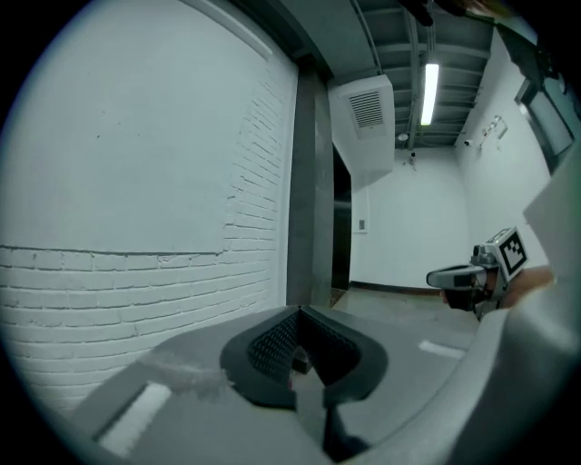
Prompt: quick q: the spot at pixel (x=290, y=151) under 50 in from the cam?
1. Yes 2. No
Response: 1. Yes

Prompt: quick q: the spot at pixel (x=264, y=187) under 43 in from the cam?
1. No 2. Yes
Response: 2. Yes

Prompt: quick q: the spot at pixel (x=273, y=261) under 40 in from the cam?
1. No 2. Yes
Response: 2. Yes

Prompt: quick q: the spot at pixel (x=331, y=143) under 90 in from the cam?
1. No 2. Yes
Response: 2. Yes

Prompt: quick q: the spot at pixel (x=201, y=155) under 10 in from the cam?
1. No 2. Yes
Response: 1. No

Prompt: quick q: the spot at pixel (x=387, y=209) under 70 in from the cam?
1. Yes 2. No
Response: 2. No

